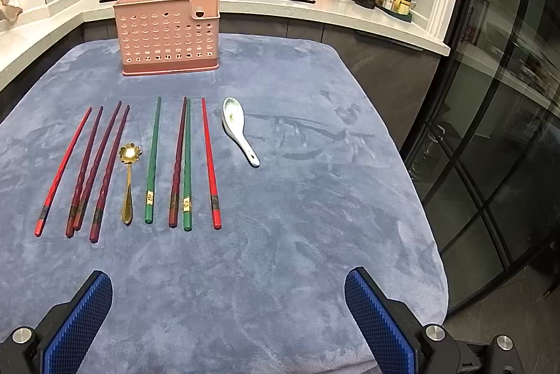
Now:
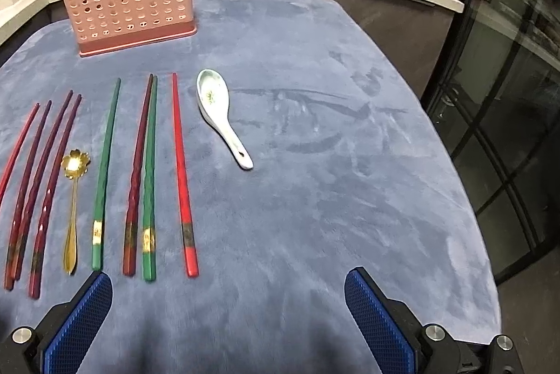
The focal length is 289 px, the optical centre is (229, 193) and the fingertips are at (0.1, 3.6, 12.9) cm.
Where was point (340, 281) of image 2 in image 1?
[316, 239]
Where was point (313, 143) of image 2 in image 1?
[301, 154]
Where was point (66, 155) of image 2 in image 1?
[122, 147]
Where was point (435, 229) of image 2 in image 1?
[388, 215]
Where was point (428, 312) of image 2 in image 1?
[380, 267]
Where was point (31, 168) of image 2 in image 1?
[90, 154]
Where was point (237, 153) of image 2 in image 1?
[249, 155]
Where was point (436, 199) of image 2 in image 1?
[390, 196]
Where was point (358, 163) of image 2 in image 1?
[332, 168]
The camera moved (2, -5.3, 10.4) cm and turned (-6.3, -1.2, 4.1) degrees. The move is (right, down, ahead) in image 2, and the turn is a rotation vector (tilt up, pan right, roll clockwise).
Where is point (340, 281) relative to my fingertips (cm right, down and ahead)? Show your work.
Match in image 1: (316, 239)
Lens distortion: too large to triangulate
Depth by eye ≈ 18.3 cm
Right of the camera ≈ 7.6 cm
Down from the camera ≈ 6.1 cm
From the fingertips = (right, down, depth) - fingertips = (7.6, 6.1, 18.3) - (0.1, 3.6, 12.9) = (7.5, 2.5, 5.4) cm
Between the fingers? no
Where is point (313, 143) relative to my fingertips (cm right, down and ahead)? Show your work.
Match in image 1: (301, 154)
Lens distortion: small
With the camera's turn undone = (301, 154) rotated by (6.3, 1.2, -4.1) degrees = (305, 115)
Shift in y = 115 - 143 = -28 px
Pixels from centre = 115 - 193 = -78 px
Depth = (focal length * move down - pixels from centre * move ahead) / shift = (289 * (-5.3) - (-78) * 10.4) / (-28) = (-1531.7 - (-811.2)) / (-28) = -720.5 / (-28) = 25.7 cm
Right of the camera ≈ 7.7 cm
Down from the camera ≈ -4.6 cm
From the fingertips = (right, down, depth) - fingertips = (7.7, -4.6, 25.7) - (0.1, 3.6, 12.9) = (7.6, -8.2, 12.8) cm
Between the fingers? no
